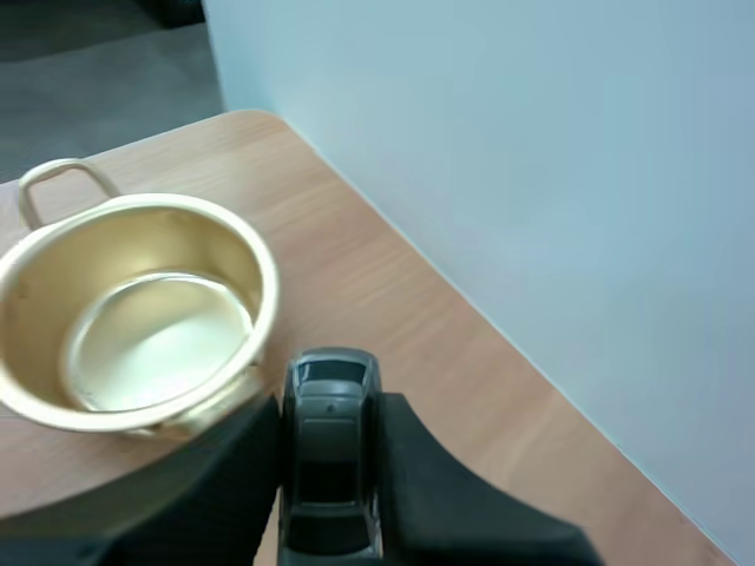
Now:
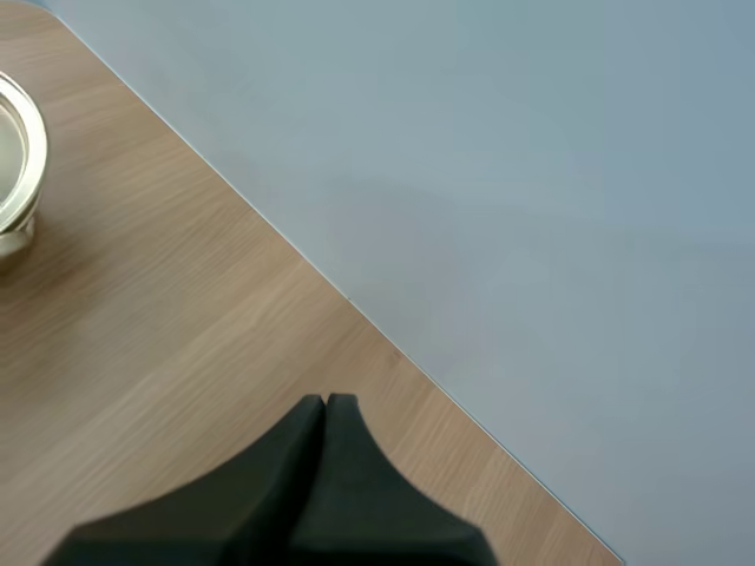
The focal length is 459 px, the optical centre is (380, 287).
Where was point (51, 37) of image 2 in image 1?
[278, 139]
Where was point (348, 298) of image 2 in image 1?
[624, 450]
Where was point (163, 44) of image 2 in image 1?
[406, 135]
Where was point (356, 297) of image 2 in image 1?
[641, 452]
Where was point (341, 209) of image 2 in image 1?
[654, 339]
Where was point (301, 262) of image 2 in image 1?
[554, 394]
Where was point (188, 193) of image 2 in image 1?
[413, 302]
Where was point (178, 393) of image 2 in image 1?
out of view
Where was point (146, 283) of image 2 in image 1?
hidden
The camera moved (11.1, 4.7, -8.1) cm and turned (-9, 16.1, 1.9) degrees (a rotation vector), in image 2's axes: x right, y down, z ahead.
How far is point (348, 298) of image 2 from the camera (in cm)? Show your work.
Same point in image 1: (624, 450)
Lens distortion: small
Corrected for the turn = (624, 450) rotated by (9, -16.1, -1.9) degrees = (474, 356)
Parallax in x = 474 − 348 = 126 px
Pixels from centre = 474 − 380 = 94 px
Depth = (focal length × move right − pixels from centre × move ahead) / parallax = (459 × 11.1 − 94 × (-8.1)) / 126 = (5094.9 − (-761.4)) / 126 = 5856.3 / 126 = 46.5 cm
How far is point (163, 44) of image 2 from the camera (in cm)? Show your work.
Same point in image 1: (406, 135)
Lens distortion: small
Corrected for the turn = (406, 135) rotated by (9, -16.1, -1.9) degrees = (265, 45)
Parallax in x = 265 − 163 = 102 px
Pixels from centre = 265 − 380 = -115 px
Depth = (focal length × move right − pixels from centre × move ahead) / parallax = (459 × 11.1 − (-115) × (-8.1)) / 102 = (5094.9 − 931.5) / 102 = 4163.4 / 102 = 40.8 cm
